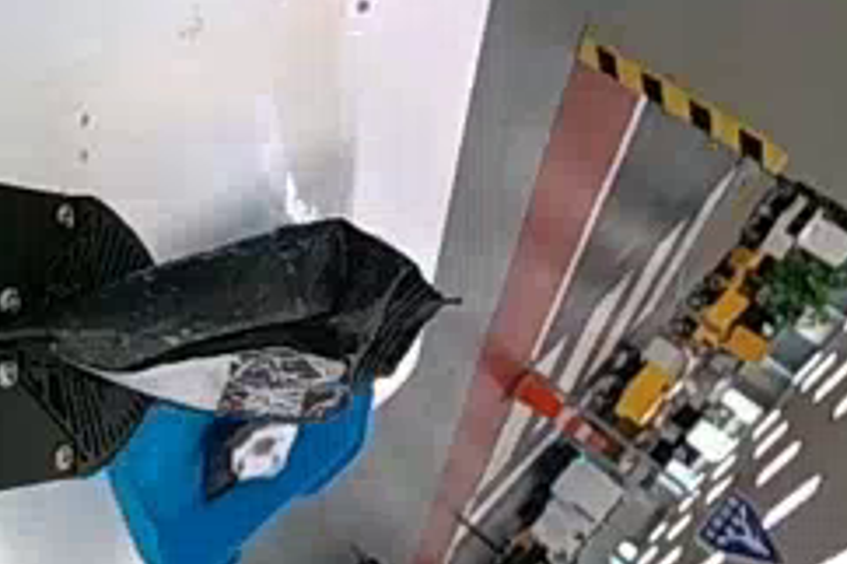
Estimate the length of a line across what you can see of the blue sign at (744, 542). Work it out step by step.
Actual size ≈ 41.3 cm
Endpoints: (714, 511), (765, 563)
Size in the image = sqrt((765 - 714)^2 + (563 - 511)^2) = 73 px
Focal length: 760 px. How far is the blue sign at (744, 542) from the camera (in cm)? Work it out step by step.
Depth = focal length * actual size / size in the image = 760 * 41.3 / 73 = 430.0 cm
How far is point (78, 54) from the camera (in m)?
0.34
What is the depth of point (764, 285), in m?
9.72
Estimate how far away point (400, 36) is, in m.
0.52
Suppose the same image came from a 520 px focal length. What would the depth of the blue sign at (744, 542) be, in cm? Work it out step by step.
Depth = focal length * actual size / size in the image = 520 * 41.3 / 73 = 294.2 cm
